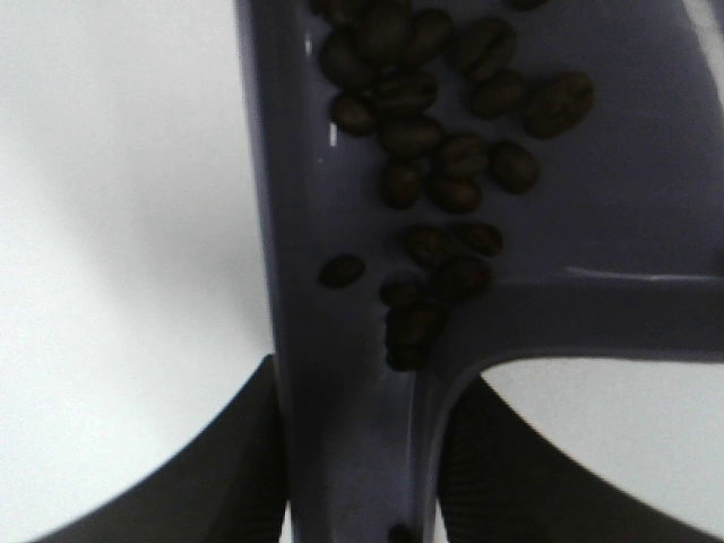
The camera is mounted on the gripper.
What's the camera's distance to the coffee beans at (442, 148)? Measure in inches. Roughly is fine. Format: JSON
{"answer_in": 4}
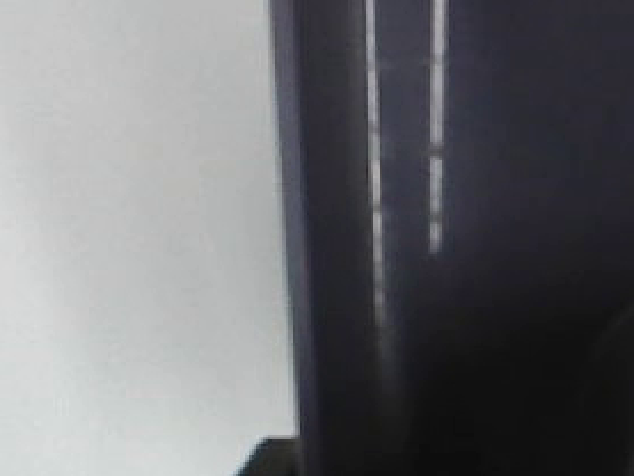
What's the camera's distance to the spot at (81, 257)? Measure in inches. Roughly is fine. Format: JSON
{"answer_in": 8}
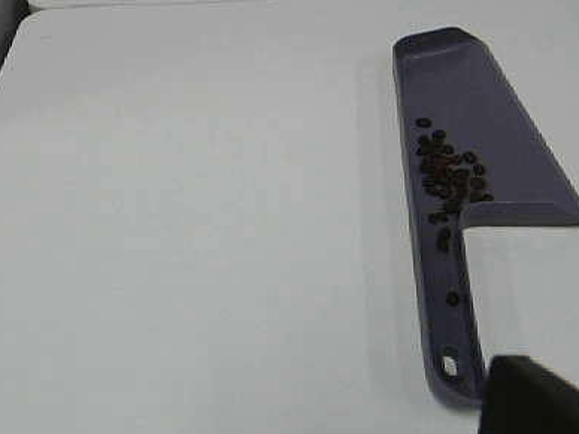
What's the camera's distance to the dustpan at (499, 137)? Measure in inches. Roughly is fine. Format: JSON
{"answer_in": 23}
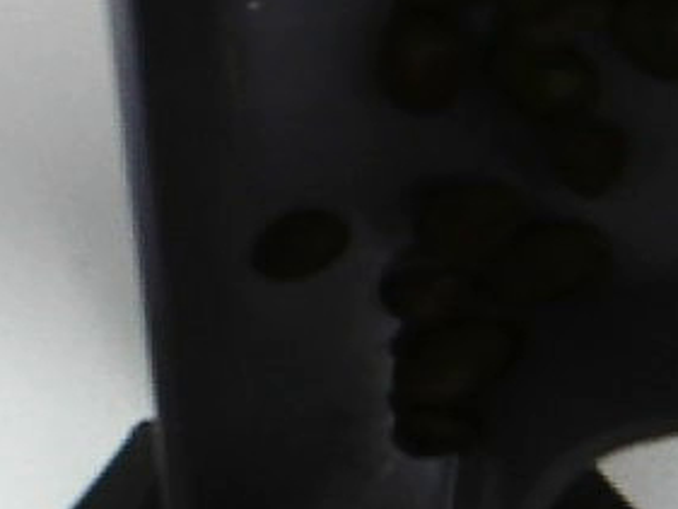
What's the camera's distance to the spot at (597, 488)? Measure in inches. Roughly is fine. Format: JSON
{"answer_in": 4}
